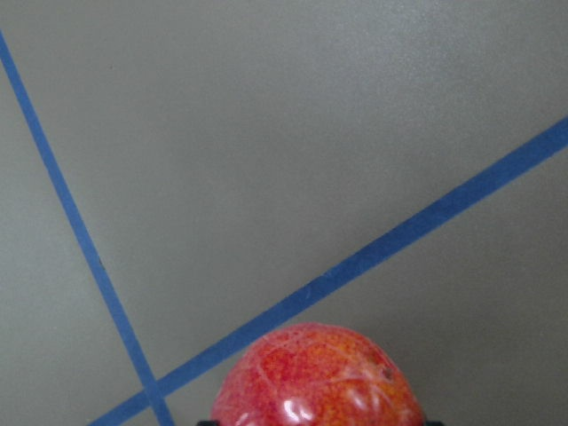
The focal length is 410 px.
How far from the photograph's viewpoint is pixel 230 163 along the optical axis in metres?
0.219

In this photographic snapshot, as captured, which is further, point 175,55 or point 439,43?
point 175,55

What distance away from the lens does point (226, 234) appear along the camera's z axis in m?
0.217

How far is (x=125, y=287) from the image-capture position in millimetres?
241

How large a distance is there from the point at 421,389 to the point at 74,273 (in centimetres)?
21.0

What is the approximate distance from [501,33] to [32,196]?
29.0cm

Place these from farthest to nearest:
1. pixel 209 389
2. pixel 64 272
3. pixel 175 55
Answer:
pixel 64 272
pixel 175 55
pixel 209 389

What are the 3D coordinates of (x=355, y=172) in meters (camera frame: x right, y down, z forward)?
(0.033, -0.018, 0.192)

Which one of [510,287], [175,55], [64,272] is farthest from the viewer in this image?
[64,272]

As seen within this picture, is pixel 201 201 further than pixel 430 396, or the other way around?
pixel 201 201

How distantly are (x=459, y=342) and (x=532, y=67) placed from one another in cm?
11.7

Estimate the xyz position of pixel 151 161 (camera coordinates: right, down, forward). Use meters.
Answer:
(-0.078, -0.030, 0.240)

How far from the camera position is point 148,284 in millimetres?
235

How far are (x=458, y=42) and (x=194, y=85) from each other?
0.137m

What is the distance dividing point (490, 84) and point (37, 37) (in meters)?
0.292

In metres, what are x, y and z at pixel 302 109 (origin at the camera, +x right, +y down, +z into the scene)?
(0.009, -0.051, 0.205)

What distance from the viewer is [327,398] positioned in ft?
0.427

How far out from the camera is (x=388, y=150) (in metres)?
0.187

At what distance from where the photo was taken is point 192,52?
0.234m

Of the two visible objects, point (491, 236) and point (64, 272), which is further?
point (64, 272)

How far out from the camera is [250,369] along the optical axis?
5.74 inches

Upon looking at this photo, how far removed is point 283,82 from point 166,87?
7.5 centimetres

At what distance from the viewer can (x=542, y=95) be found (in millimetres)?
165
